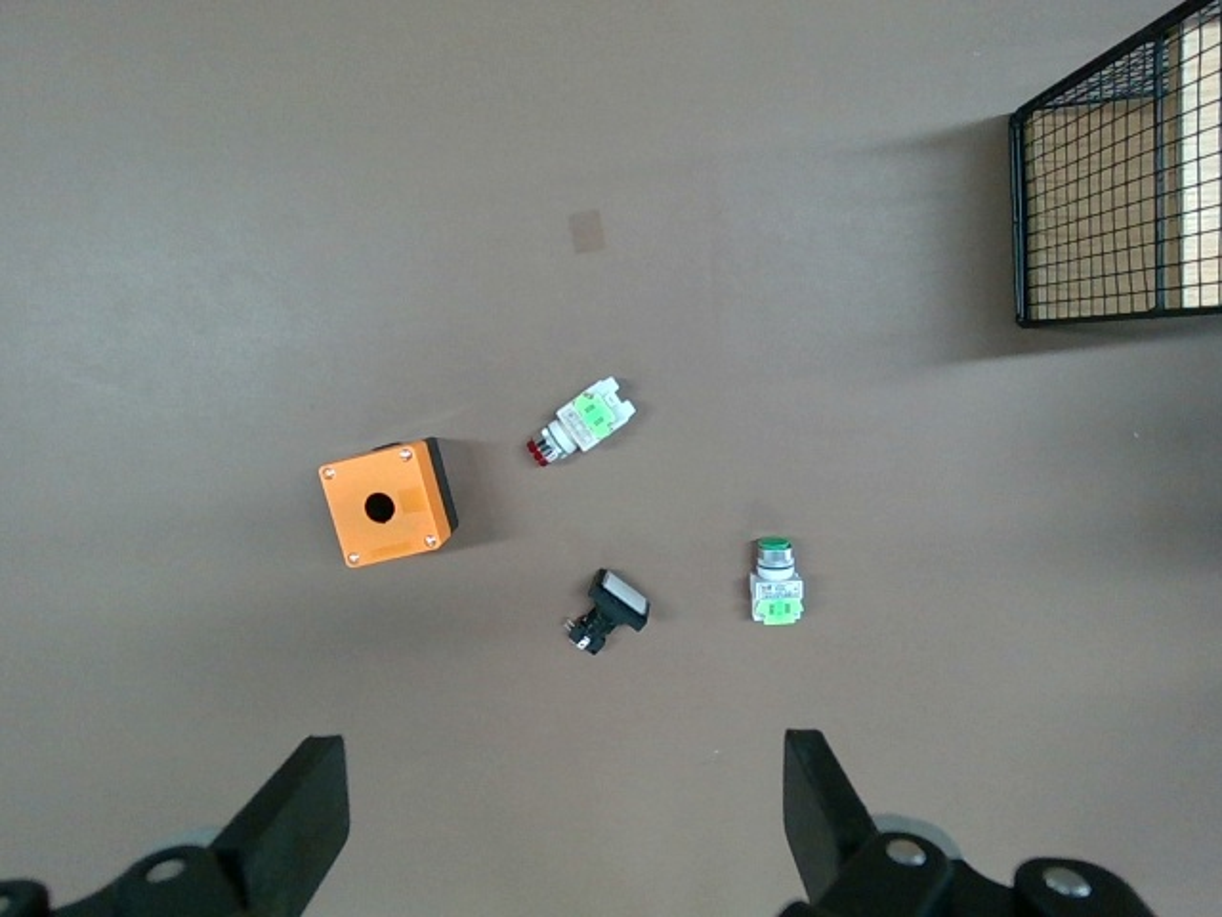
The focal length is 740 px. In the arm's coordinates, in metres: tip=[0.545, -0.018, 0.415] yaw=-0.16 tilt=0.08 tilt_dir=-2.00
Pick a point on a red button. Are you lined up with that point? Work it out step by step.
Red button: at (577, 421)
Going straight down, the gripper lands at: (615, 457)
Offset right in the picture ≈ -0.026 m
Offset up in the picture ≈ 0.031 m
Picture right, in the arm's axes = (cos(yaw), sin(yaw)) = (cos(-0.16), sin(-0.16)) = (0.987, -0.159)
Picture up, in the arm's axes = (-sin(yaw), cos(yaw)) = (0.159, 0.987)
Move = offset right × picture right + offset up × picture up = -0.026 × (0.987, -0.159) + 0.031 × (0.159, 0.987) = (-0.021, 0.035) m
Target = tip + move = (0.545, -0.018) + (-0.021, 0.035) = (0.524, 0.017) m
Distance to move = √((-0.021)² + 0.035²) = 0.041 m
Lined up (within 0.02 m)? 0.041 ≥ 0.02, so no
